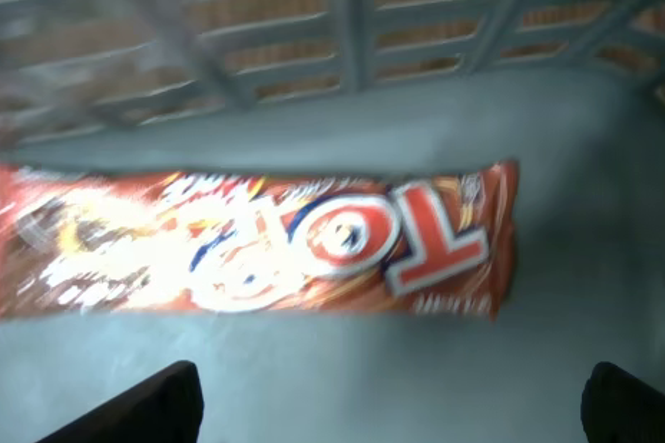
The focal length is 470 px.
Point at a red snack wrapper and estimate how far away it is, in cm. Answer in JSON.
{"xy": [176, 240], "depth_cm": 14.3}
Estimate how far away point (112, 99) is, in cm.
12.1
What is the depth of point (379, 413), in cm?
16.6
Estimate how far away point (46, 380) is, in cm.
16.1
